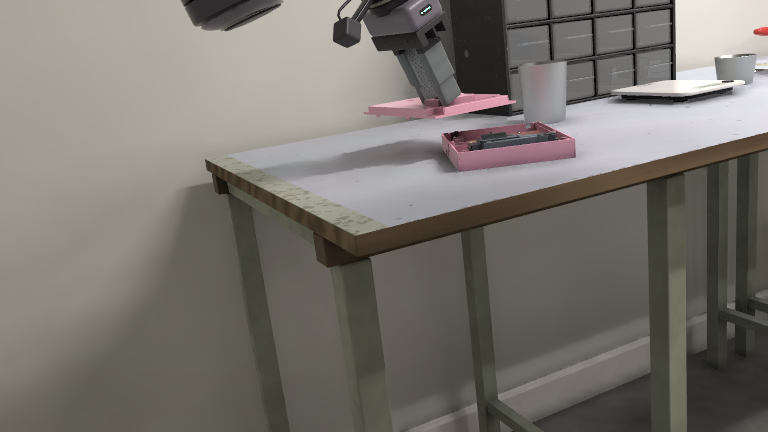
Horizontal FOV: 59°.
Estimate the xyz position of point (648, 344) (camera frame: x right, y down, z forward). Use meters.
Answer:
(0.669, 0.325, 1.709)

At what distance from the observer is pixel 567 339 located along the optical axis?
1.602m

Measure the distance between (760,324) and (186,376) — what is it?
1.279 m

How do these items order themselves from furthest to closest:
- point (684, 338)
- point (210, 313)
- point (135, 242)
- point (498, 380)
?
point (498, 380) > point (210, 313) > point (135, 242) > point (684, 338)

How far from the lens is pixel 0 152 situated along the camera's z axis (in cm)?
101.8

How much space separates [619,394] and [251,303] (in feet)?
3.275

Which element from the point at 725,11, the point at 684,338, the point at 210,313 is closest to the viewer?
the point at 684,338

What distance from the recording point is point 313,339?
130.6 cm

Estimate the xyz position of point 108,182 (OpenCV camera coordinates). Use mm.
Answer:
(-446, -54, 1092)

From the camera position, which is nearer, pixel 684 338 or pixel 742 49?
pixel 684 338

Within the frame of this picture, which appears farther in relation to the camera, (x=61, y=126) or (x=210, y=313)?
(x=210, y=313)

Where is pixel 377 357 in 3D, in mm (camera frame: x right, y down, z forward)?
(-7, 146, 696)

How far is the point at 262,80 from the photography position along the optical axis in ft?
3.846

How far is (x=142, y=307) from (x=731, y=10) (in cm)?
150.3

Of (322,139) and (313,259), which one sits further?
(313,259)

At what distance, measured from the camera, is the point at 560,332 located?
158.8 cm

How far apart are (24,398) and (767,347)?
5.702 feet

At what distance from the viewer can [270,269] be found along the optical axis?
124.1cm

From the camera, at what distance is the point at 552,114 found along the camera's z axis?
1.023 m

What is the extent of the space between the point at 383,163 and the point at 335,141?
0.267 meters

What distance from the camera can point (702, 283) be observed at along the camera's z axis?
1.780 metres

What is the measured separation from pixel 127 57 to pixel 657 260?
2.773 ft

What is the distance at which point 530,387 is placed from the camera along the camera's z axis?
5.120 ft
